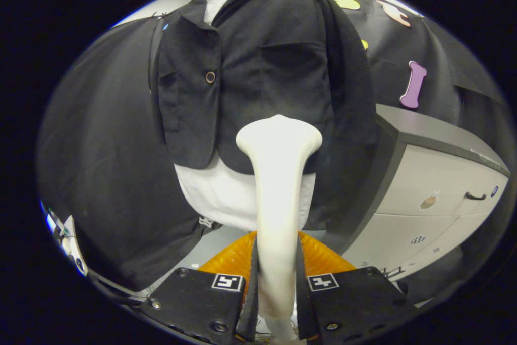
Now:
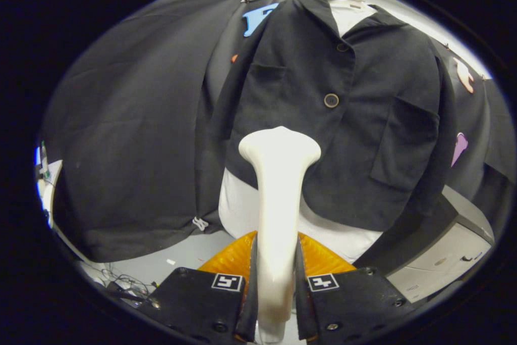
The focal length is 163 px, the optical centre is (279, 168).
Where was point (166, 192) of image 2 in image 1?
[163, 203]
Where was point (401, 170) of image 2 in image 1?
[295, 105]
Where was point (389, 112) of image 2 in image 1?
[260, 62]
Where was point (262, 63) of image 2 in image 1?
[163, 74]
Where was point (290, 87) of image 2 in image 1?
[183, 82]
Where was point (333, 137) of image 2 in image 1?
[220, 104]
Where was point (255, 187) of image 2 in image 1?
[193, 166]
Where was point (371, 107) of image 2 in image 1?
[242, 66]
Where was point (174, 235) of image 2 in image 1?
[189, 240]
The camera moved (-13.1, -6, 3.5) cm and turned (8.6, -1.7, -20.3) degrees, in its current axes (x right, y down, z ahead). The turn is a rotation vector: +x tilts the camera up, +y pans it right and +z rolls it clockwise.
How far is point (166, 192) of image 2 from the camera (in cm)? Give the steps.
Match in image 1: (163, 203)
Lens distortion: too large to triangulate
Depth ≈ 83.9 cm
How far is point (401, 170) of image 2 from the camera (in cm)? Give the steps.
Match in image 1: (295, 105)
Lens distortion: too large to triangulate
Depth ≈ 20.2 cm
